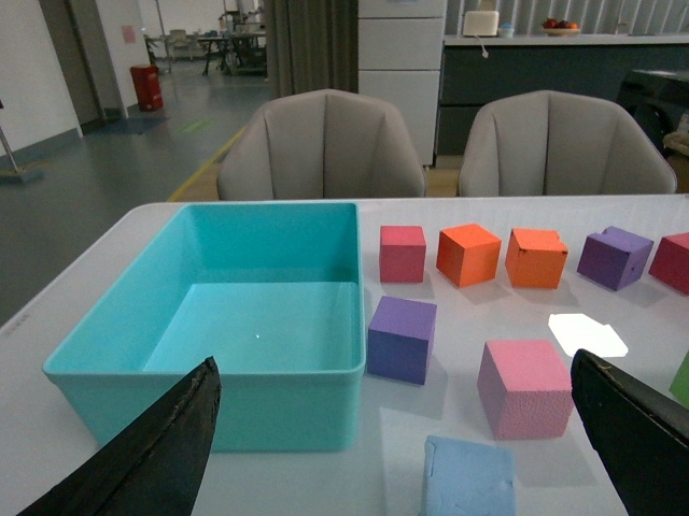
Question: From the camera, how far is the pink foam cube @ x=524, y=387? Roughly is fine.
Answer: Approximately 340 millimeters

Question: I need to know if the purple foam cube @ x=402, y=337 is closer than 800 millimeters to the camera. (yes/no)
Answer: Yes

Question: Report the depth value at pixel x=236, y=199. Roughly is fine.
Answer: Approximately 992 millimeters

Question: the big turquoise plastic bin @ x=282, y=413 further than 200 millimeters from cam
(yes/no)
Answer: Yes

